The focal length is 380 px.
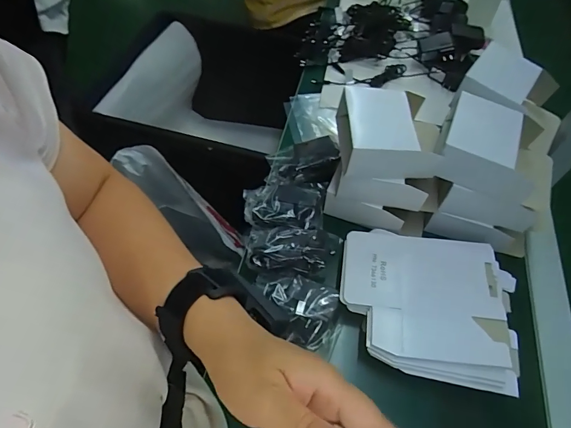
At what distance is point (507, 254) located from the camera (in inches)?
20.97

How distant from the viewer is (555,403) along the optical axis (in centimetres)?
48.4

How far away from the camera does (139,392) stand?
0.744ft

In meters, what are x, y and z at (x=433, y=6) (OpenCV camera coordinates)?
(0.324, -0.453, 0.805)

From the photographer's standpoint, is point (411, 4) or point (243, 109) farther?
point (243, 109)

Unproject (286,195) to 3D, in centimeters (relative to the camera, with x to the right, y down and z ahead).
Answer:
(0.3, -2.7, 54.9)

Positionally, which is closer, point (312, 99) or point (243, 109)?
point (312, 99)

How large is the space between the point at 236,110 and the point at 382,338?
960mm

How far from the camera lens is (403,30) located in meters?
0.789

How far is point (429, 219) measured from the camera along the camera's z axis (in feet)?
1.724

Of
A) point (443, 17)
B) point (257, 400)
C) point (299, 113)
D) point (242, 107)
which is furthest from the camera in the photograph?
point (242, 107)

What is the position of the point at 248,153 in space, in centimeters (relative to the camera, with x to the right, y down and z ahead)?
(-7.3, -12.1, 76.7)

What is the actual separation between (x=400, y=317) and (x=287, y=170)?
26.7 centimetres

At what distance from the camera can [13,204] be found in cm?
16.6

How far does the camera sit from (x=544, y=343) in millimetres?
500

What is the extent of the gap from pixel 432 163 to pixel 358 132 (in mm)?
97

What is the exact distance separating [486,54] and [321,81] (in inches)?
11.69

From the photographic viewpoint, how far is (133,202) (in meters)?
0.321

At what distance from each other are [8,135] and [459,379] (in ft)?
1.470

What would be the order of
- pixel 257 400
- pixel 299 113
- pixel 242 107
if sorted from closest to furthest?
1. pixel 257 400
2. pixel 299 113
3. pixel 242 107

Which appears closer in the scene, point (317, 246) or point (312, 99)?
point (317, 246)

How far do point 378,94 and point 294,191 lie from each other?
18.4 centimetres

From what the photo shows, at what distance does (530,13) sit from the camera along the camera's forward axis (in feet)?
3.912
